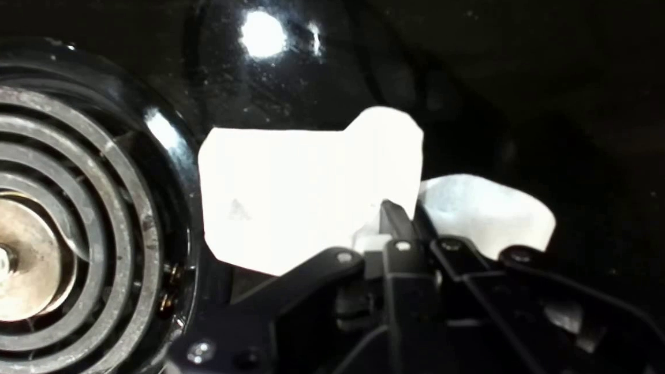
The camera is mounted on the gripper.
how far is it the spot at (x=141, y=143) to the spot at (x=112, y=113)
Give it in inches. 0.7
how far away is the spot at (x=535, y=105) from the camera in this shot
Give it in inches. 6.6
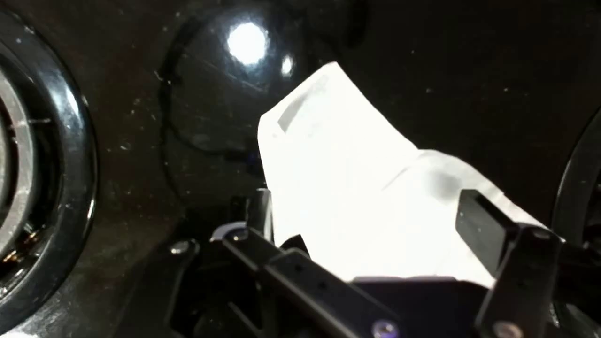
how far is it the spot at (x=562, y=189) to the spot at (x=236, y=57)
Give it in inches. 7.2
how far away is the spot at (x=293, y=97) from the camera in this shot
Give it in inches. 6.9
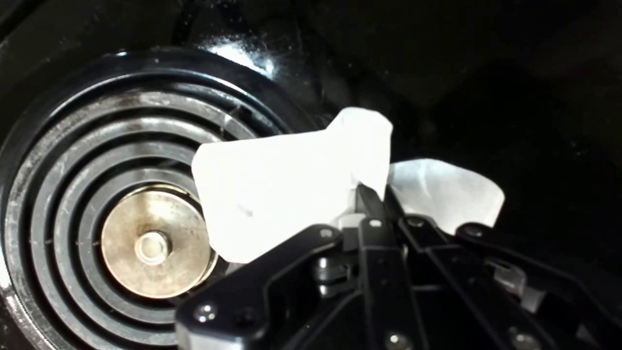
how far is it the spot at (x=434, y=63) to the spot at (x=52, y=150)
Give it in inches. 7.4
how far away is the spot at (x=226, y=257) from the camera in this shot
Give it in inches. 6.8
